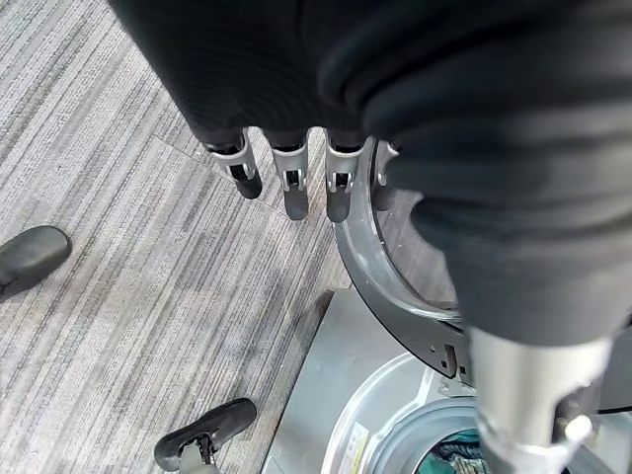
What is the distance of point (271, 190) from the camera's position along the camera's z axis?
62.7 centimetres

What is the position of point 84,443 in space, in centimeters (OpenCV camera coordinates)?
(-36.8, 29.5, 47.8)

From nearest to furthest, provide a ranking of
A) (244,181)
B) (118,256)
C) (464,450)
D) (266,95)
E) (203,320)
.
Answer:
(266,95) < (244,181) < (464,450) < (118,256) < (203,320)

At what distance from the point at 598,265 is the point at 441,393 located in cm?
42.9

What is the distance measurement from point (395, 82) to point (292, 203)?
0.13 metres

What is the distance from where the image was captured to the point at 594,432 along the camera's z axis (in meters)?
0.29

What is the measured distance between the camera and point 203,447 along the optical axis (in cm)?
51.5

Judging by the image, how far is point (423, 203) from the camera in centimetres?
6.7

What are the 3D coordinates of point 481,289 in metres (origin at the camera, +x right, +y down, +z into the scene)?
(0.033, 0.007, 0.065)

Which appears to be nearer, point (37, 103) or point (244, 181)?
point (244, 181)

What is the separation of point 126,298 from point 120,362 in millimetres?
104

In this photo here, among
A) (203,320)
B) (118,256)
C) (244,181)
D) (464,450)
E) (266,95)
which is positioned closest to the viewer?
(266,95)

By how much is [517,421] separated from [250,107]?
0.347ft

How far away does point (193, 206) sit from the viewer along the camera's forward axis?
550 millimetres

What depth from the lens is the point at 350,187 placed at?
168 millimetres

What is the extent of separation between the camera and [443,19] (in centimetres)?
4.4

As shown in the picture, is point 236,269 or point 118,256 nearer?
point 118,256

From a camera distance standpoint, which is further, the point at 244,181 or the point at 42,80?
the point at 42,80

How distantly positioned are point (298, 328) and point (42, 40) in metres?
0.63

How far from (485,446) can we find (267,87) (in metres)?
0.12

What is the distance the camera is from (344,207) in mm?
186

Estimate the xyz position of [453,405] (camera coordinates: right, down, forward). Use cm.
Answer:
(17.6, 20.2, 41.2)

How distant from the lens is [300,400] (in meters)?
0.58
